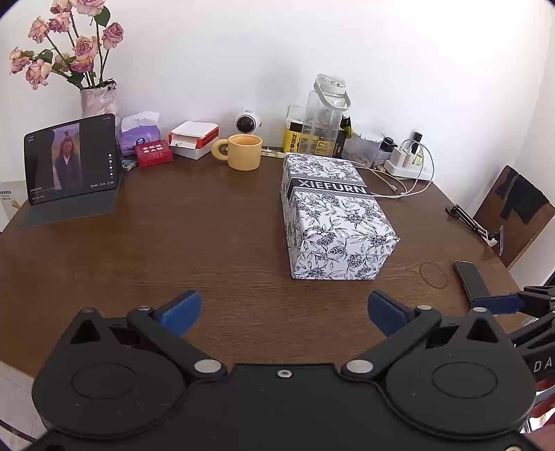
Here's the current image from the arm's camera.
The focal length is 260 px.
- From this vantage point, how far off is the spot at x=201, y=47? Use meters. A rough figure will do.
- 0.61 meters
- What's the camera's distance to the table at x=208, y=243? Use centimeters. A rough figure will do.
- 46 centimeters
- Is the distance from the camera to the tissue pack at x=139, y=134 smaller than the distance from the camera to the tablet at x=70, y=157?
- no
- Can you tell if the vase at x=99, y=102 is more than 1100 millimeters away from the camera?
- no
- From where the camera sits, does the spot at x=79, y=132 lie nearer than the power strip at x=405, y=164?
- yes
